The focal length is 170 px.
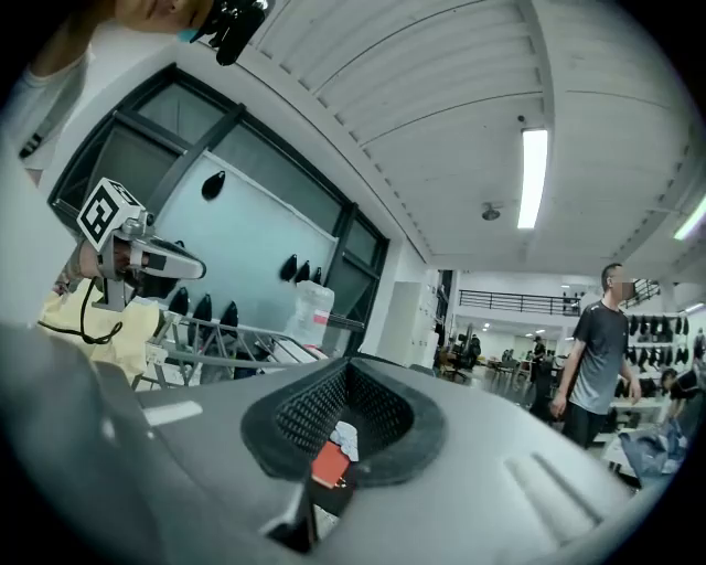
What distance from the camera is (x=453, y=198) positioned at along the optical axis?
1.80m

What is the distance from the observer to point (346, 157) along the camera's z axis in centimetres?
153.4

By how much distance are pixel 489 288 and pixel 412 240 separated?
228.49 inches

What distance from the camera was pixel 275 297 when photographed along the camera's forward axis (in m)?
1.50

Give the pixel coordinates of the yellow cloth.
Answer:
(94, 326)

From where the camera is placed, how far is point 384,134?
133.3 centimetres

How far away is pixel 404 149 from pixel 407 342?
2.18m

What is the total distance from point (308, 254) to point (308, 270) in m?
0.18

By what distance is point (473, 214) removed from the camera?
191.5cm

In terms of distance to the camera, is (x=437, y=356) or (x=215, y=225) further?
(x=437, y=356)

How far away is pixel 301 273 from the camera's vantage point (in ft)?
5.47

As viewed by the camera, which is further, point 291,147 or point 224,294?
point 291,147

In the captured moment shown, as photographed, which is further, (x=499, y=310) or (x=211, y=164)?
(x=499, y=310)

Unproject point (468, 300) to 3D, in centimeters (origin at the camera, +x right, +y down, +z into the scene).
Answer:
(513.9, 102.5, 629.9)

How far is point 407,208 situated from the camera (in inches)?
89.96

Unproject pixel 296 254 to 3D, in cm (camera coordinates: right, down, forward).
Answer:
(-53.2, -22.8, 163.4)

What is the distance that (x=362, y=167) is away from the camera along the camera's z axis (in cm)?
167.8

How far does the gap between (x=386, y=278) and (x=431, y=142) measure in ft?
5.96
